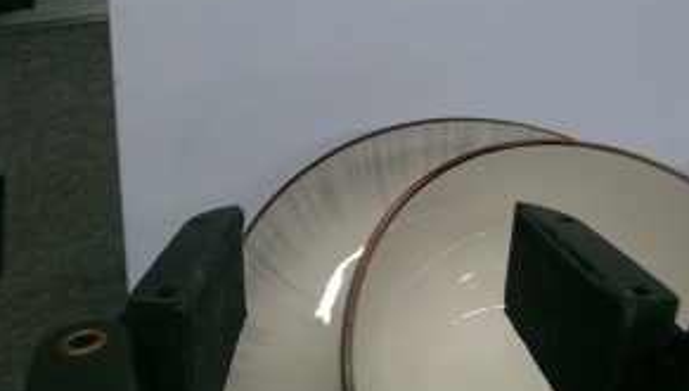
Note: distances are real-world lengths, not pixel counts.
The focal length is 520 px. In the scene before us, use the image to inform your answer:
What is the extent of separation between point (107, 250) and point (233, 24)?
2.843 feet

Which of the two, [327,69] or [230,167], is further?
[327,69]

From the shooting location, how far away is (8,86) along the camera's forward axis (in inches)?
45.98

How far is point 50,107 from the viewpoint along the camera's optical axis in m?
1.150

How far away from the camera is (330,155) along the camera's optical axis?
0.180 metres

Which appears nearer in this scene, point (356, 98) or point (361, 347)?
point (361, 347)

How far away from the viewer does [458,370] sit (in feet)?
0.576

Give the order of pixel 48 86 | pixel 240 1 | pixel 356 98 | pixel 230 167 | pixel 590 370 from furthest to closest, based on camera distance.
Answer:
pixel 48 86
pixel 240 1
pixel 356 98
pixel 230 167
pixel 590 370

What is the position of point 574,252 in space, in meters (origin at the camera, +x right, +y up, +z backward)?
(0.037, -0.009, -0.084)

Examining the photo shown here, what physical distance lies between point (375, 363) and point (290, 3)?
18.3 cm

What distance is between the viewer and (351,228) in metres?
0.188

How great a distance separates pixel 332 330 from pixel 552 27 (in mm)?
200

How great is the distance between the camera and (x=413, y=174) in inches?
7.69

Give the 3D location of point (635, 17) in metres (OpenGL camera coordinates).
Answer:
(0.156, 0.095, -0.283)

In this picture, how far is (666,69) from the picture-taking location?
265 millimetres

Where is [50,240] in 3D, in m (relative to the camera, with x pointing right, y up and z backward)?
(-0.582, -0.089, -0.990)

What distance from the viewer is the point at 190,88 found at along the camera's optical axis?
0.751 ft

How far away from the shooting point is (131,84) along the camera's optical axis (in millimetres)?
227

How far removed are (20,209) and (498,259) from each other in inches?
43.13

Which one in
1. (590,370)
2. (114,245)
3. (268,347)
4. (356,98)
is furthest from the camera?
(114,245)

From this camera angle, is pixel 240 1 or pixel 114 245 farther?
pixel 114 245

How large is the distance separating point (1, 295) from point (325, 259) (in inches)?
39.08

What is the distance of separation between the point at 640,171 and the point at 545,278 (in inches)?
2.79
